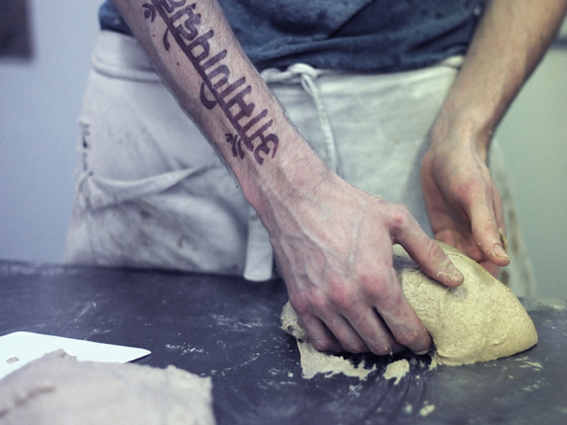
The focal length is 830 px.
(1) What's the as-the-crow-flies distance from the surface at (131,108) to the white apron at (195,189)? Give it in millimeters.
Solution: ~94 millimeters.
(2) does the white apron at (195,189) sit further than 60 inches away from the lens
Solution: No.
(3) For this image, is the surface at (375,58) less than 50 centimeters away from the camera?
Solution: No.
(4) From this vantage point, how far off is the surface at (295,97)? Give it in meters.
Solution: ~0.729 meters.
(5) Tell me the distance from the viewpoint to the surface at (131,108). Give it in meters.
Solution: ~0.758 meters.
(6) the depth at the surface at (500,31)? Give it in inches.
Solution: ~29.8 inches.
